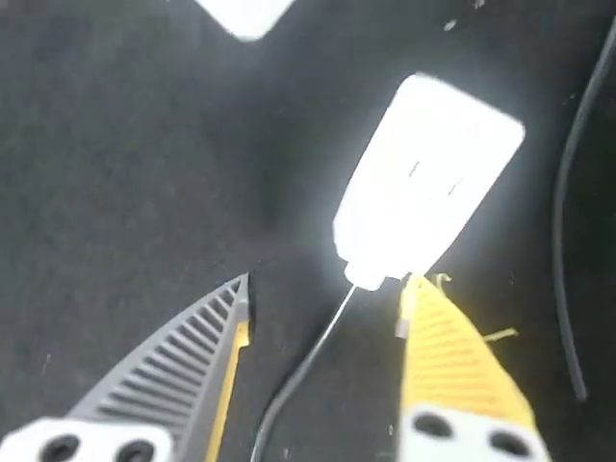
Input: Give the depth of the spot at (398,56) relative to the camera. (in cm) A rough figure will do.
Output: Maybe 12 centimetres.
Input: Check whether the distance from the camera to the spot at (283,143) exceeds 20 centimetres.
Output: No.
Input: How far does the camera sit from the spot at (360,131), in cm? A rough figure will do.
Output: The spot at (360,131) sits about 13 centimetres away.
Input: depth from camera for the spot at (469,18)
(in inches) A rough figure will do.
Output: Close to 5 inches.
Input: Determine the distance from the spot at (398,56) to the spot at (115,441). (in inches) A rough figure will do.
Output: It comes to 4 inches.
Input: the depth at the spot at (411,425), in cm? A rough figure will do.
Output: The spot at (411,425) sits about 7 centimetres away.
